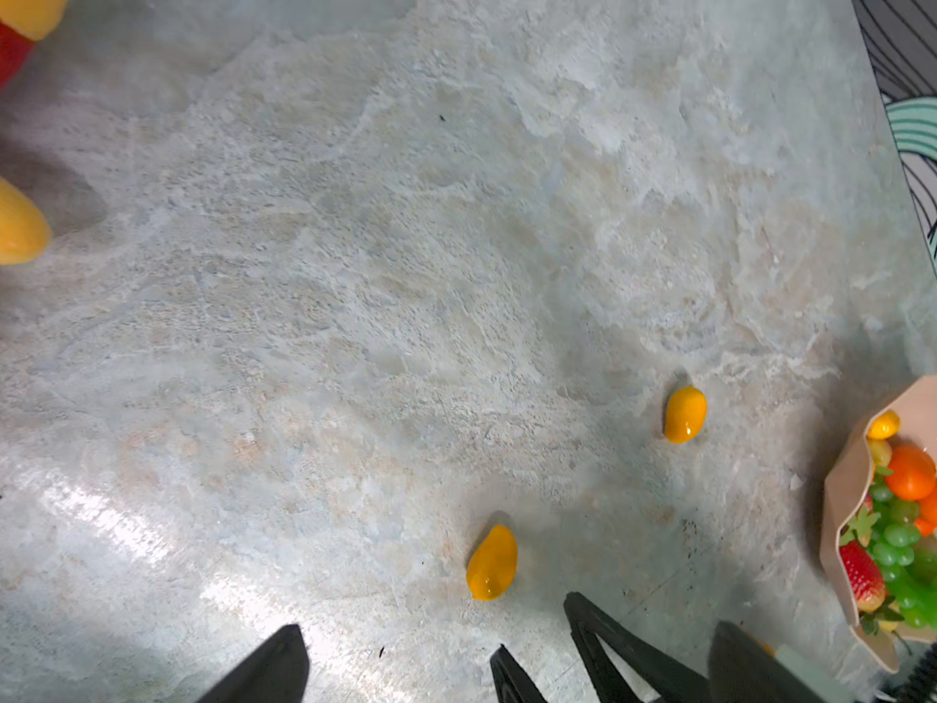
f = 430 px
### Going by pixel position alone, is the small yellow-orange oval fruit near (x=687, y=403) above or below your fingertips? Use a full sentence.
In the image, the small yellow-orange oval fruit near (x=687, y=403) is above the fingertips.

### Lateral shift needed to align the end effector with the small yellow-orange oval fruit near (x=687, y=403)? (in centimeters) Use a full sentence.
To line the gripper up with the small yellow-orange oval fruit near (x=687, y=403), it needs to move 12.5 centimeters right.

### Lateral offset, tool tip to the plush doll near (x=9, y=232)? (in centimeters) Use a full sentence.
The off-center distance of the plush doll near (x=9, y=232) from the gripper centerline is 16.3 centimeters left.

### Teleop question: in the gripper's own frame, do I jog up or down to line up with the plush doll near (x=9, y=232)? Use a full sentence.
In the tool frame, the vertical direction toward the plush doll near (x=9, y=232) is up.

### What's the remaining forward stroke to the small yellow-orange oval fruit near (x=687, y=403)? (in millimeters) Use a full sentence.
The small yellow-orange oval fruit near (x=687, y=403) lies ahead of the gripper tips, along the gripper axis, by 206 millimeters.

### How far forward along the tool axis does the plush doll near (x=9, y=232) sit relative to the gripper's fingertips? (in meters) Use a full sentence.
The fingertips would draw even with the plush doll near (x=9, y=232) after a forward move of 0.086 meters.

